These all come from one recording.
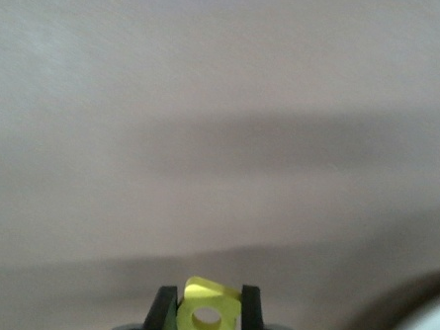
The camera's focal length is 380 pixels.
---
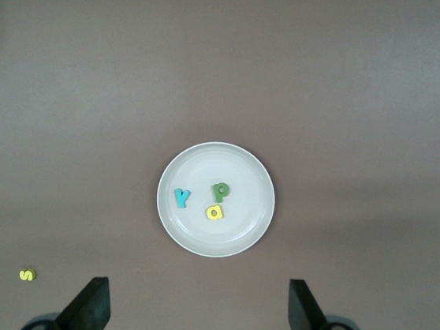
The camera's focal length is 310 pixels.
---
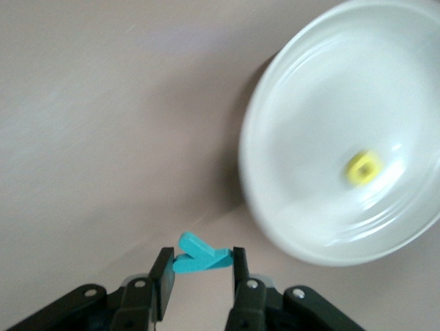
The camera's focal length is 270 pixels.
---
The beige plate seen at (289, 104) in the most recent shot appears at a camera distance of 19.8 centimeters.
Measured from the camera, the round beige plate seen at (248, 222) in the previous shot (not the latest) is 52.9 centimeters away.
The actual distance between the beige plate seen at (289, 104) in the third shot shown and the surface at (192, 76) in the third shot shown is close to 7.4 centimeters.
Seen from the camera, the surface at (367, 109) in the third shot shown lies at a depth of 21.1 centimeters.
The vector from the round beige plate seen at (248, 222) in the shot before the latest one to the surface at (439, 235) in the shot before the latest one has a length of 33.3 centimeters.
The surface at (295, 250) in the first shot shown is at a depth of 21.2 centimeters.
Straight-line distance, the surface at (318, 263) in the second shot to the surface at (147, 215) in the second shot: 31.9 centimeters.
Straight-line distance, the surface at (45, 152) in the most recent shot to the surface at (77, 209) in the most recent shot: 4.7 centimeters.
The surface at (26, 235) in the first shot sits 20.6 centimeters from the camera.
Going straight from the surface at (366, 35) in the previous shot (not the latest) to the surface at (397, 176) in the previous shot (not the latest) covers 23.7 centimeters.
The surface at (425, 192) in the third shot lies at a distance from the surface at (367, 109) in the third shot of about 9.5 centimeters.
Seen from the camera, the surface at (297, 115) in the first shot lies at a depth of 20.0 centimeters.
